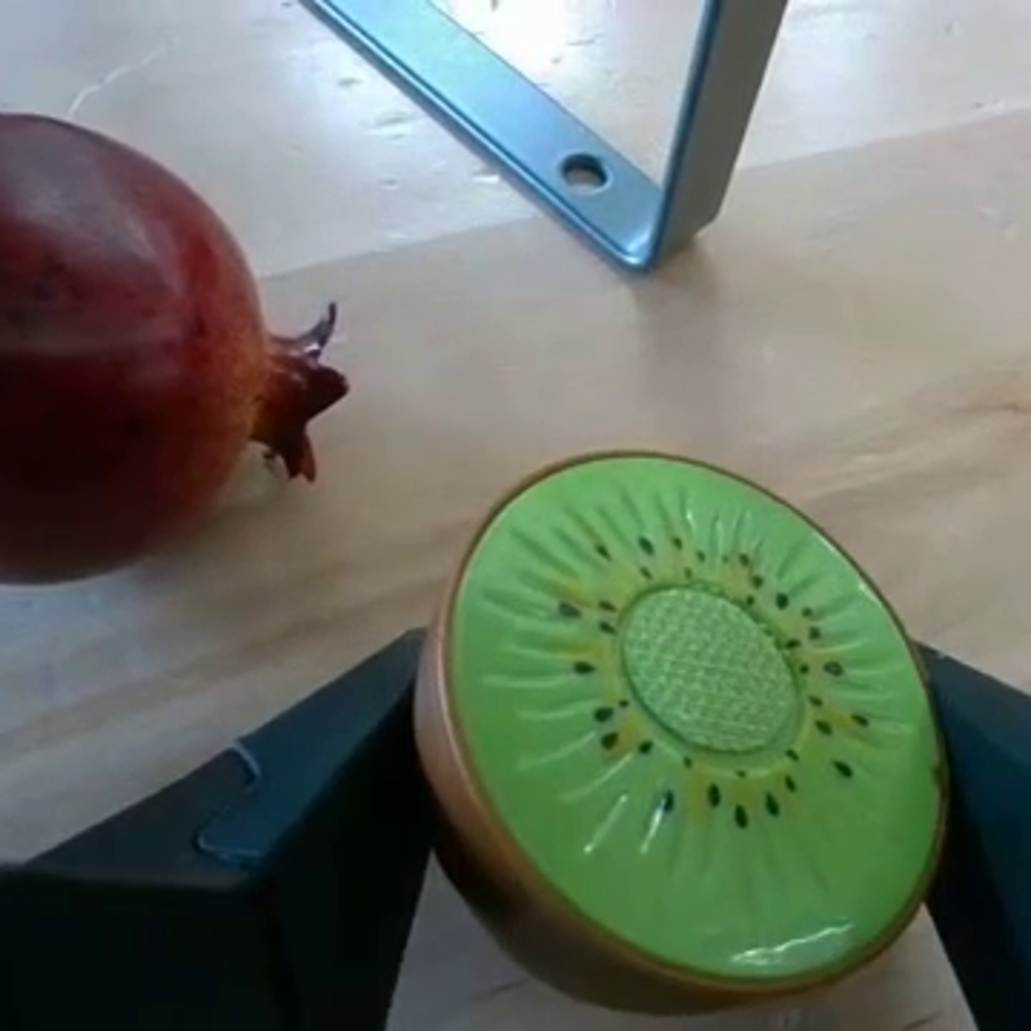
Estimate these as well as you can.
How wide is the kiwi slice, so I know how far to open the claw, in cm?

4.6

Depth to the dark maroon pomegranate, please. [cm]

8.1

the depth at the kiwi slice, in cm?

7.9

